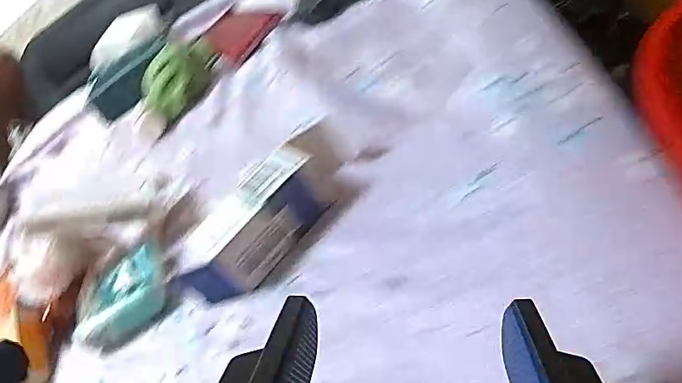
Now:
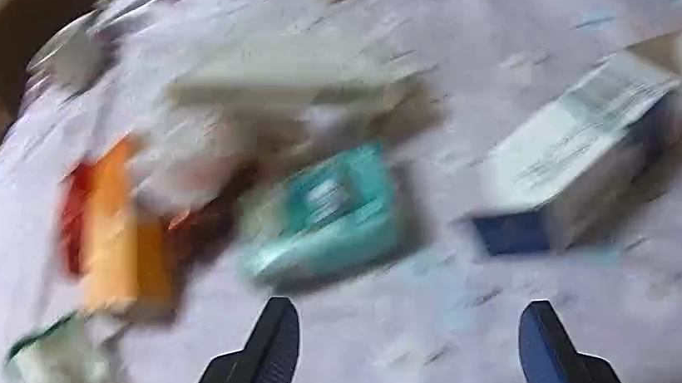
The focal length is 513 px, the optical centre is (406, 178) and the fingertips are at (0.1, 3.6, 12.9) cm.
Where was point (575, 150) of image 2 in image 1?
[234, 224]
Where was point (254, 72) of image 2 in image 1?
[68, 207]
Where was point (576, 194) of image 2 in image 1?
[235, 254]
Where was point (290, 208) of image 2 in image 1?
[100, 294]
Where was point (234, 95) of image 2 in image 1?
[57, 224]
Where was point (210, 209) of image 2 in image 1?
[61, 303]
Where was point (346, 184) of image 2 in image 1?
[131, 272]
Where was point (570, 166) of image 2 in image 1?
[227, 236]
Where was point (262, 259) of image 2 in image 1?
[85, 330]
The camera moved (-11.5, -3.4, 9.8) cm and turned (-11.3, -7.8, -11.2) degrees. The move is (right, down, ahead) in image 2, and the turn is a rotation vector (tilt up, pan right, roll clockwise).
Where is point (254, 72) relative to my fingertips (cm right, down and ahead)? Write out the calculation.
Same point in image 1: (68, 207)
Lens distortion: too large to triangulate
Depth by eye ≈ 22.7 cm
Right of the camera ≈ -7.1 cm
Down from the camera ≈ -4.9 cm
Offset = (right, down, depth) − fingertips = (-7.1, -4.9, 22.7) − (0.1, 3.6, 12.9) = (-7.2, -8.5, 9.8) cm
Is that point where the fingertips would close? no
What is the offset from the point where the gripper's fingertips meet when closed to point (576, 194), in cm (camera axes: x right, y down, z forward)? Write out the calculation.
Same point in image 1: (235, 254)
Lens distortion: small
With the camera's turn undone = (235, 254) rotated by (11.3, 7.8, 11.2) degrees = (309, 125)
Disparity in x = 309 − 576 = -267 px
Pixels from centre = 309 − 406 = -97 px
Depth = (focal length × move right − pixels from centre × move ahead) ÷ disparity = (513 × (-11.5) − (-97) × 9.8) ÷ (-267) = (-5899.5 − (-950.6)) ÷ (-267) = -4948.9 ÷ (-267) = 18.5 cm
Right of the camera ≈ 6.4 cm
Down from the camera ≈ 0.6 cm
Offset = (right, down, depth) − fingertips = (6.4, 0.6, 18.5) − (0.1, 3.6, 12.9) = (6.3, -3.0, 5.6) cm
Is that point where the fingertips would close? no
